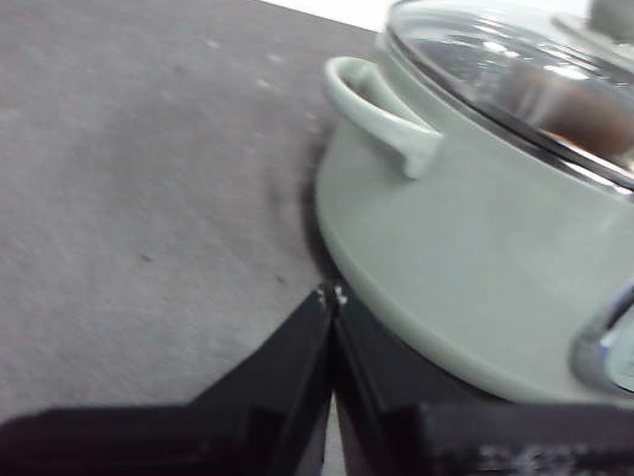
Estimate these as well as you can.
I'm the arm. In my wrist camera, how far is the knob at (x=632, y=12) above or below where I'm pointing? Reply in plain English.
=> Roughly 5.9 cm up.
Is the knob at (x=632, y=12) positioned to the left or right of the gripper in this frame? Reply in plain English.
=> Right, judging by the image.
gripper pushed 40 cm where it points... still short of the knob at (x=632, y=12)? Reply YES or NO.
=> NO.
